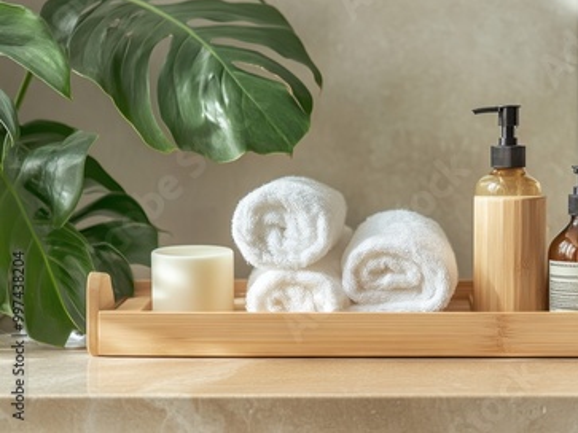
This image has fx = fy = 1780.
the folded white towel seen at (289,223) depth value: 5.3 feet
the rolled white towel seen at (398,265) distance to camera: 5.3 feet
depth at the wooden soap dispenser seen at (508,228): 5.3 feet
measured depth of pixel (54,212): 5.3 feet
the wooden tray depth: 5.2 feet
